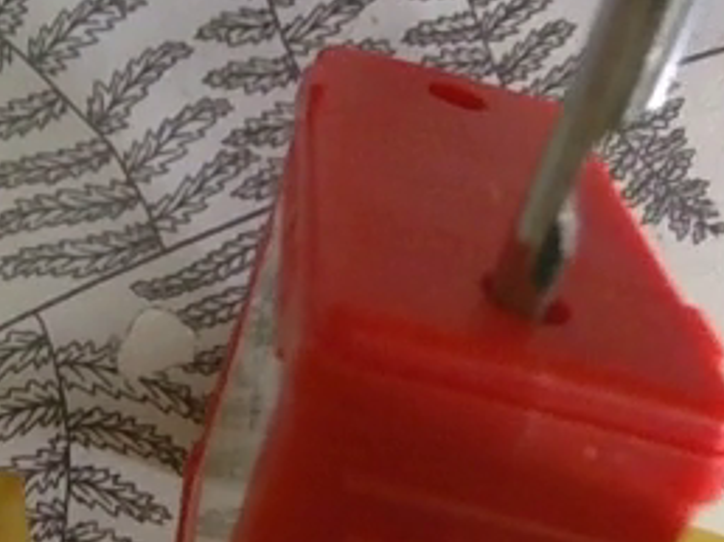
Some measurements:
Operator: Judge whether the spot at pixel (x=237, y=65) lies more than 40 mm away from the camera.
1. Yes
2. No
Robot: 1.
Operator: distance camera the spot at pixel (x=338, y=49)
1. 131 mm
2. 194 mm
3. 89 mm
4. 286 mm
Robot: 3.
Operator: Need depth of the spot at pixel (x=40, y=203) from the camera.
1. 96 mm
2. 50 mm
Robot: 1.
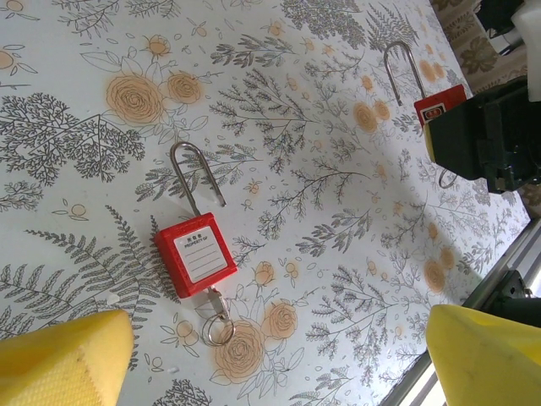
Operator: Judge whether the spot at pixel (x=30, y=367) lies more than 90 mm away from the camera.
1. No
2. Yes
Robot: 1.
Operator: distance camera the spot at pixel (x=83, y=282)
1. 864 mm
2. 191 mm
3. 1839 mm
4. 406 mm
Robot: 2.
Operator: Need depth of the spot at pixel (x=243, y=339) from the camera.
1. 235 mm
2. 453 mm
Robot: 1.
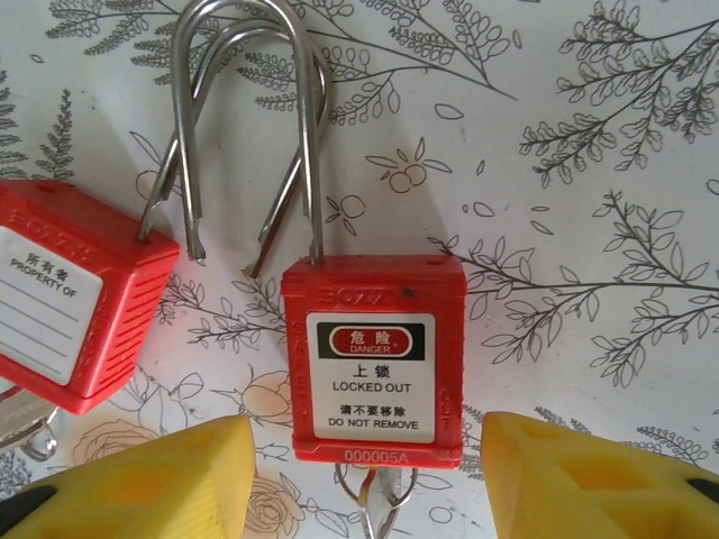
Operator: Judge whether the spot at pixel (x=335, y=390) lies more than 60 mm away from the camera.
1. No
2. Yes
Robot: 2.
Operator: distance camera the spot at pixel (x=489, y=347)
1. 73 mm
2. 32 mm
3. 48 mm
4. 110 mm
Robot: 4.
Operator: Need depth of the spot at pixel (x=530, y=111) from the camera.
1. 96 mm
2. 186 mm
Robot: 1.
